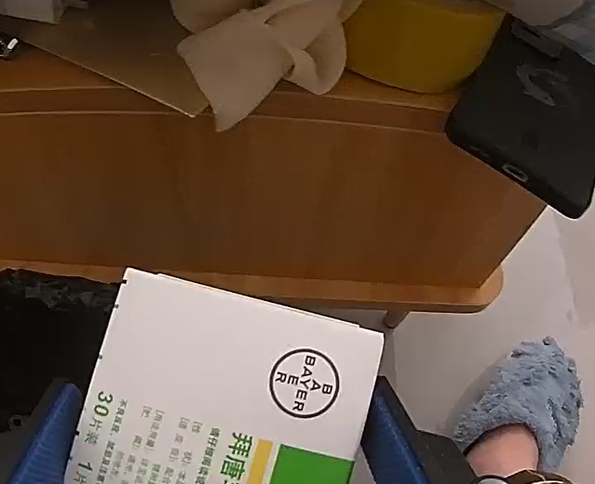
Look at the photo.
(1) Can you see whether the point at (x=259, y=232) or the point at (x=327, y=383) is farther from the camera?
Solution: The point at (x=259, y=232).
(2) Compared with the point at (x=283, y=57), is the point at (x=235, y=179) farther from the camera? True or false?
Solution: True.
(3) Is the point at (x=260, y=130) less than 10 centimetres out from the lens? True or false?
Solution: False.
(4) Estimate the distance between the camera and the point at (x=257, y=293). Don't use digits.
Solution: Thirty-eight centimetres.
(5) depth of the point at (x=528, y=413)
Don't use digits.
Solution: Forty-four centimetres.
